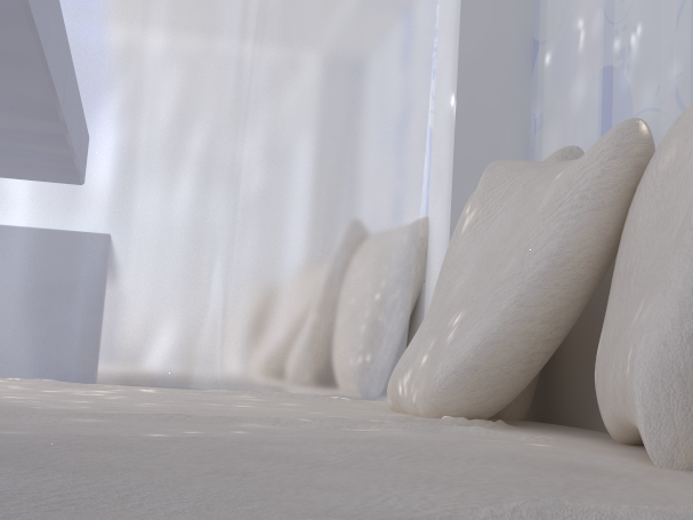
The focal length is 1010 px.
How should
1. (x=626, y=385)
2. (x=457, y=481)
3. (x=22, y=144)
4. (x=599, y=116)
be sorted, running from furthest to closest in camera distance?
(x=599, y=116), (x=22, y=144), (x=626, y=385), (x=457, y=481)

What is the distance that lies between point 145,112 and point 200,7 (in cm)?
30

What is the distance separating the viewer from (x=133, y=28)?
2435 mm

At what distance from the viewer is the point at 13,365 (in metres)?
2.32

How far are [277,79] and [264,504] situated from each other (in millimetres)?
2022

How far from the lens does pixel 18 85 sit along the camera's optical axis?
2.68 ft

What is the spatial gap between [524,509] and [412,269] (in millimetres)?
1979

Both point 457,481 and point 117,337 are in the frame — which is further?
point 117,337

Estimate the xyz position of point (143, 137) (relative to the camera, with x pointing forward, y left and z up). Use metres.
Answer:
(2.43, 0.49, 0.29)

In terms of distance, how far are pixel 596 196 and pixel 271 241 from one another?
3.97 ft

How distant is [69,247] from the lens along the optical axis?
2.38 metres

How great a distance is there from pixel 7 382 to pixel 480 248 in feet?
3.10

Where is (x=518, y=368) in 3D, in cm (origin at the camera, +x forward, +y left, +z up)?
(139, -24, -15)

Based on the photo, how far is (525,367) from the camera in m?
1.40

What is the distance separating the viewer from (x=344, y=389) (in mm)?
2505

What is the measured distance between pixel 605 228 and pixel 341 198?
119cm

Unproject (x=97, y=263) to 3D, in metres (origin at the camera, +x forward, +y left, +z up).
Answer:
(2.40, 0.58, -0.01)

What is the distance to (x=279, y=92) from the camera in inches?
98.2

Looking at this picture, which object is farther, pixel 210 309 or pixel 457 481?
pixel 210 309

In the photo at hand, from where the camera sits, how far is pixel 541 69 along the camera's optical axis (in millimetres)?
2500

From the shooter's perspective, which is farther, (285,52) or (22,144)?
(285,52)

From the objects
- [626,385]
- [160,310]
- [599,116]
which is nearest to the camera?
[626,385]

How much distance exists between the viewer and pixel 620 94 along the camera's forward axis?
205cm
